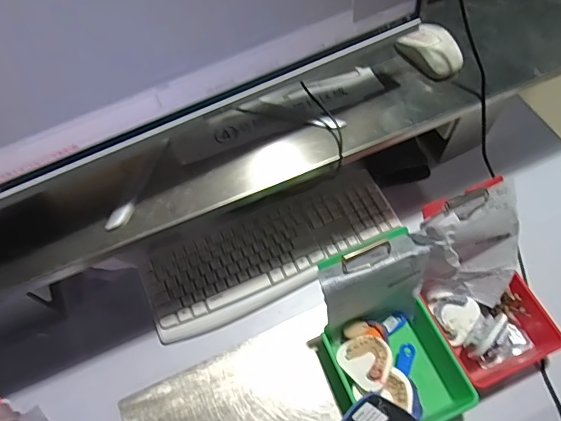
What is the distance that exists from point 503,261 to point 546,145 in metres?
0.350

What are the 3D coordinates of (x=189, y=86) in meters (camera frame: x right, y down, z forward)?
(-0.091, -0.125, 0.449)

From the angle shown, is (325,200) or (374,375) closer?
(374,375)

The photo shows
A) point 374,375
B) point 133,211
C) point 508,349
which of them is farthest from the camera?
point 508,349

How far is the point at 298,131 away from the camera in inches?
22.97

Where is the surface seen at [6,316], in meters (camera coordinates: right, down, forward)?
(-0.422, 0.164, 0.687)

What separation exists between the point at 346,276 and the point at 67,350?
0.453 metres

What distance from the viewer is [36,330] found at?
0.690 metres

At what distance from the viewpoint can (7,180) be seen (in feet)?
1.385

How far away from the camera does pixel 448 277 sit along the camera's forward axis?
0.637 meters

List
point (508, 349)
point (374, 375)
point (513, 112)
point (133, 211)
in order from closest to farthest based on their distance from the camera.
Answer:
point (133, 211), point (374, 375), point (508, 349), point (513, 112)

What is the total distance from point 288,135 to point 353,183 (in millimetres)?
241

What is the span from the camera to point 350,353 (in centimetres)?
62.8

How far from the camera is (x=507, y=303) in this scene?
2.163 feet

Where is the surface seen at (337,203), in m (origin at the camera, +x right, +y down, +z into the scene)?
(0.099, -0.012, 0.768)

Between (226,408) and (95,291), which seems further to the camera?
(95,291)

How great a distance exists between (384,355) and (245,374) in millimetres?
204

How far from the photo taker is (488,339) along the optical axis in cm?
60.8

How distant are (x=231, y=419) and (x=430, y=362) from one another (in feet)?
0.977

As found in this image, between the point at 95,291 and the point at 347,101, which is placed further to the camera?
the point at 95,291

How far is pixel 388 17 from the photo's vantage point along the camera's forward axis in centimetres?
51.3

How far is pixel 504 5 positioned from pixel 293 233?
488mm

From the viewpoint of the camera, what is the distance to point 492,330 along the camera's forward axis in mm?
609
